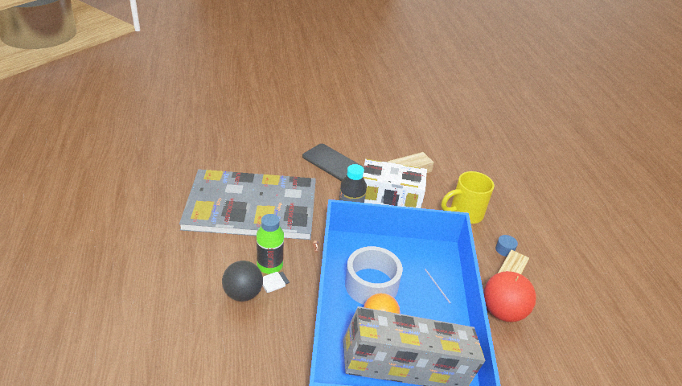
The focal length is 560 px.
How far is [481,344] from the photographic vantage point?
0.86 metres

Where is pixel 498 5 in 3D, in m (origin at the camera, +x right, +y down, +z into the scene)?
(0.576, -0.688, 2.063)

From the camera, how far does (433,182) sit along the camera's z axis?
1.23 m

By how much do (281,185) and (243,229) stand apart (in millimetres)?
145

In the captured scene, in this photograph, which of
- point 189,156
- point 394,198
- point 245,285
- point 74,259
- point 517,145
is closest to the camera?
point 245,285

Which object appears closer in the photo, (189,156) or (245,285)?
(245,285)

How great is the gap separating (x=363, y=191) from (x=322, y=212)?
4.36 inches

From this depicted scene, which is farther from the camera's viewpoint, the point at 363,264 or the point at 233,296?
the point at 363,264

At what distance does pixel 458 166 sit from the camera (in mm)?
1278

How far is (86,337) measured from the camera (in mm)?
858

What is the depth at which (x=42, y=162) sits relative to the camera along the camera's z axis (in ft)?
3.82

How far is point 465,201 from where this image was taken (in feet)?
3.62

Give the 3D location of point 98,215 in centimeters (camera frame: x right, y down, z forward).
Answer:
(-45.6, 4.2, 106.1)

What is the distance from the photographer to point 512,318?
0.91 m

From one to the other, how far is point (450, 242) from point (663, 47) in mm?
1327

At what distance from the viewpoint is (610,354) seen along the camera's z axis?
0.92 metres

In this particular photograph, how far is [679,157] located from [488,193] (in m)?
0.63
